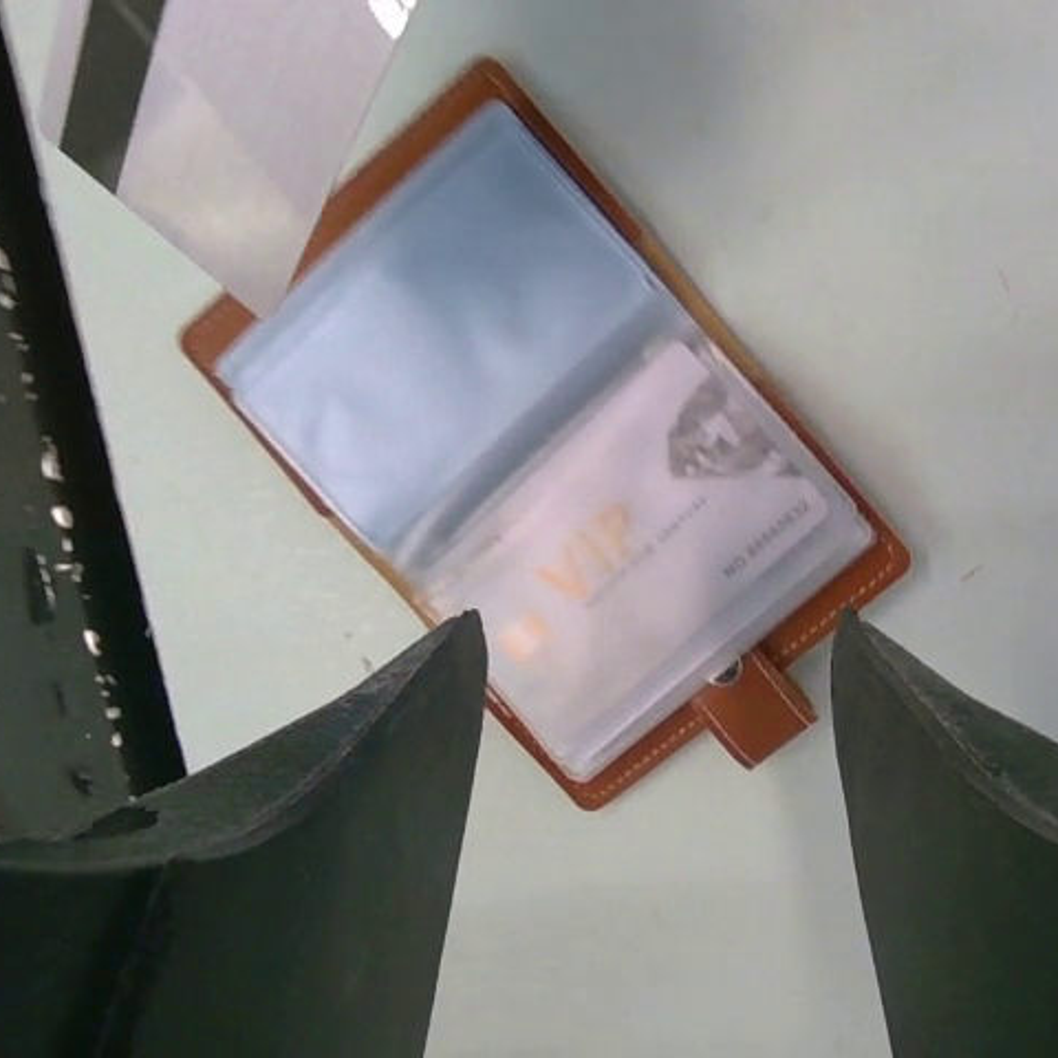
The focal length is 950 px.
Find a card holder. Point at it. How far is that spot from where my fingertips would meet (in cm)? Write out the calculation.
Where the fingertips would meet: pixel (654, 637), depth ≈ 14.9 cm
Card holder: pixel (490, 347), depth ≈ 22.3 cm
Ahead = object depth - fingertip depth = 22.3 - 14.9 = 7.4 cm
Right of the fingertips ≈ -3.9 cm
Down from the fingertips ≈ -6.0 cm
Total distance = √(ahead² + right² + down²) = √(7.4² + (-3.9)² + (-6.0)²) = 10.3 cm
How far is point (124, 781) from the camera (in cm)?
25.1
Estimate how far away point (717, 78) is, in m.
0.223
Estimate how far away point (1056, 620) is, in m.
0.232
